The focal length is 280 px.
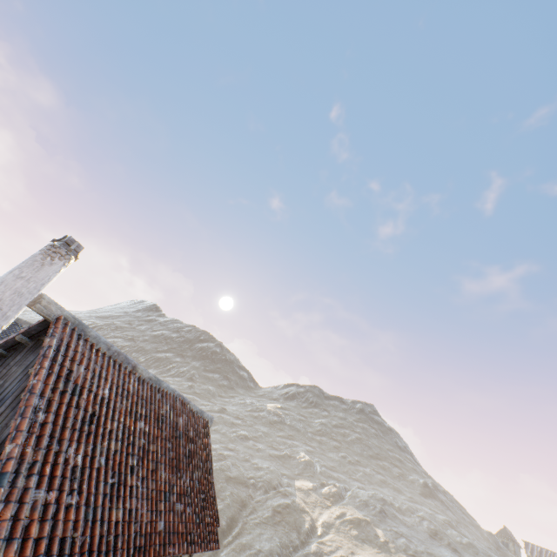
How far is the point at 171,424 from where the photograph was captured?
27.4 ft

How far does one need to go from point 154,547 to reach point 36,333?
5109mm

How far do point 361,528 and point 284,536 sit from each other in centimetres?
1364

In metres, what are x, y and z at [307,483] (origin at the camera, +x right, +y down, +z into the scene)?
(5.06, 35.55, 48.31)

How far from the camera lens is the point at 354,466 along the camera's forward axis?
2581 inches

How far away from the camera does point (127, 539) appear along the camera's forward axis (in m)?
5.28

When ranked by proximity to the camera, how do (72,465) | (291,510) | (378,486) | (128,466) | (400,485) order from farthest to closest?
(400,485) → (378,486) → (291,510) → (128,466) → (72,465)

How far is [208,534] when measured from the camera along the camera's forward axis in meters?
8.11

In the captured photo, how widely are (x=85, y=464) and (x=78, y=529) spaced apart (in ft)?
3.07

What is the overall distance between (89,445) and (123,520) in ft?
5.27

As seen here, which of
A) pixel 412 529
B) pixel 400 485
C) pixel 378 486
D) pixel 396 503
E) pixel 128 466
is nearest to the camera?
pixel 128 466

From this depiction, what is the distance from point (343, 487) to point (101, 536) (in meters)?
58.2

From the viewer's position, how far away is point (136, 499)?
588 centimetres

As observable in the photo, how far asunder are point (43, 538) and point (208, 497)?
615 cm

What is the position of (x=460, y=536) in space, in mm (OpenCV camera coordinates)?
(32202, 45575, 49188)

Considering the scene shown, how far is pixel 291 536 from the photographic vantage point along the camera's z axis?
3234cm

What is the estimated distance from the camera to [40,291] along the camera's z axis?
7324 millimetres

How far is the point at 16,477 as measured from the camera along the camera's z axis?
3.87 m

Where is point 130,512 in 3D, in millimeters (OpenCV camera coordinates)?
(-2972, 4680, 5578)

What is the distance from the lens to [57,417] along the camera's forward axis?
484cm

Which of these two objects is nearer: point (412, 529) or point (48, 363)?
point (48, 363)

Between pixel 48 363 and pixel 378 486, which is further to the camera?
pixel 378 486

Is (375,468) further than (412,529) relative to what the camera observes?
Yes
